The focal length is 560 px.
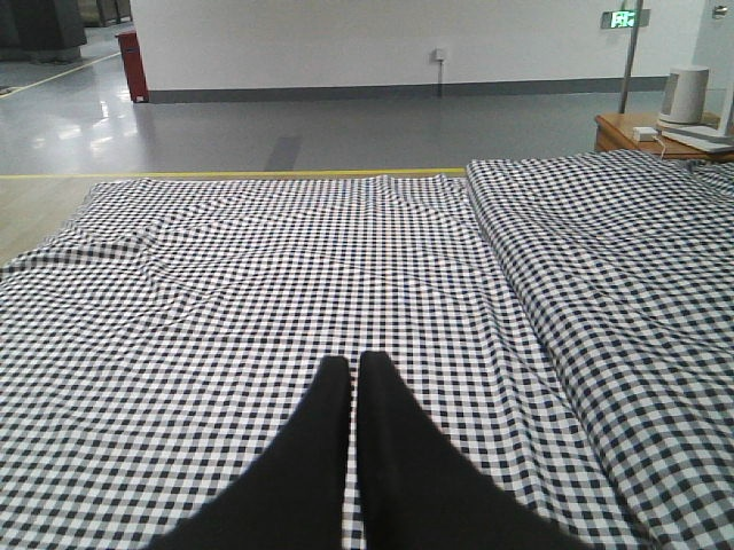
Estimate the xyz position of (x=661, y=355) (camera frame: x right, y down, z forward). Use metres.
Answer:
(0.373, 0.128, 0.700)

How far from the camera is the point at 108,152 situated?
346.2 cm

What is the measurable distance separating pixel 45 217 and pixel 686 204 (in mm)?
2571

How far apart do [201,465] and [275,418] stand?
0.349 feet

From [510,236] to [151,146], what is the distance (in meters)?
3.021

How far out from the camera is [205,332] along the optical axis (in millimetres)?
916

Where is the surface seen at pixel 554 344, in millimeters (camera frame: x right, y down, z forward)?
(279, 131, 799)

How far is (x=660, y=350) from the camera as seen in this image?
0.714 metres

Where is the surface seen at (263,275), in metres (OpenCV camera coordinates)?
(-0.174, 0.047, 1.080)

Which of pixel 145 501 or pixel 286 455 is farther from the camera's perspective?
pixel 145 501

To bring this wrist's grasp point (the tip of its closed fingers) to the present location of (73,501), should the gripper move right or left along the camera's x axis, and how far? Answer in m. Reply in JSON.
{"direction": "left", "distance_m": 0.308}

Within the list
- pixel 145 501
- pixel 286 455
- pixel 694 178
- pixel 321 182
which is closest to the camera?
pixel 286 455

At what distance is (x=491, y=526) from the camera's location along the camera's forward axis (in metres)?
0.061

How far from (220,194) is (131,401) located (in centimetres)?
77.7

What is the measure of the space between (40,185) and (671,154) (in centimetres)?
290.9

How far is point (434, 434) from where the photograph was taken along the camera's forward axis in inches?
3.31

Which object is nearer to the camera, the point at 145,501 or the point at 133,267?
the point at 145,501

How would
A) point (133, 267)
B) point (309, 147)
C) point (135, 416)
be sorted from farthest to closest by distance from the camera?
point (309, 147)
point (133, 267)
point (135, 416)

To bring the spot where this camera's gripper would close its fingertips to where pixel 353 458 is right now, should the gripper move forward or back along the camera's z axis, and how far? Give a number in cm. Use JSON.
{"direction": "back", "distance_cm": 1.8}

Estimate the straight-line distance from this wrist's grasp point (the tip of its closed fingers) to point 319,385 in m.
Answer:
0.022

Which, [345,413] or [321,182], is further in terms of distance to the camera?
[321,182]

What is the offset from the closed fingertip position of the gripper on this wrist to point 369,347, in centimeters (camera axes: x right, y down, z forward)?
(2.3, 11.8, 74.7)

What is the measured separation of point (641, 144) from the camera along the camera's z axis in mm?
1699

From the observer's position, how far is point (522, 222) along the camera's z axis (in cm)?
111.4

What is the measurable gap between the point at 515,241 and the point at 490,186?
29.0cm

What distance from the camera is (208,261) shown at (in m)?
1.136

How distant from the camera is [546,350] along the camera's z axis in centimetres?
81.9
